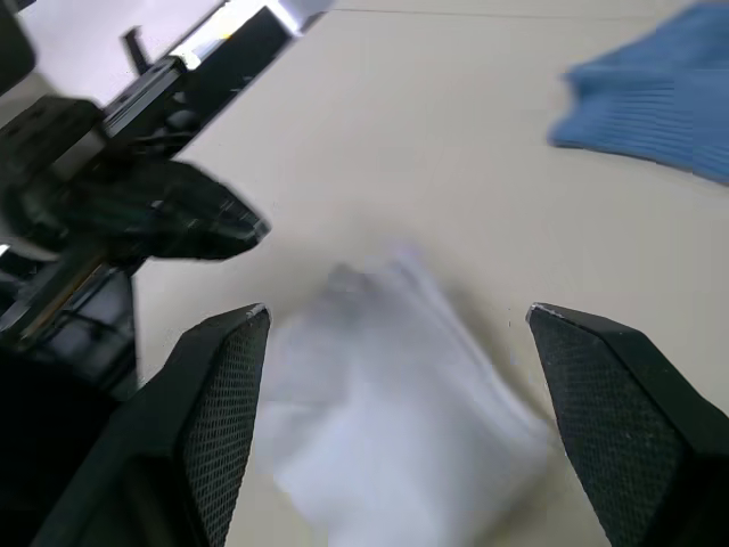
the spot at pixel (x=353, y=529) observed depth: 16.7 centimeters
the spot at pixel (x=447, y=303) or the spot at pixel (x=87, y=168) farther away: the spot at pixel (x=447, y=303)
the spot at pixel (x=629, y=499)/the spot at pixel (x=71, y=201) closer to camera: the spot at pixel (x=629, y=499)
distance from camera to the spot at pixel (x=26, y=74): 15.6 centimeters
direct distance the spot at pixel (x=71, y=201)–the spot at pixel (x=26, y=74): 4.7 centimeters
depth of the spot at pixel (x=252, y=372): 9.1 centimeters
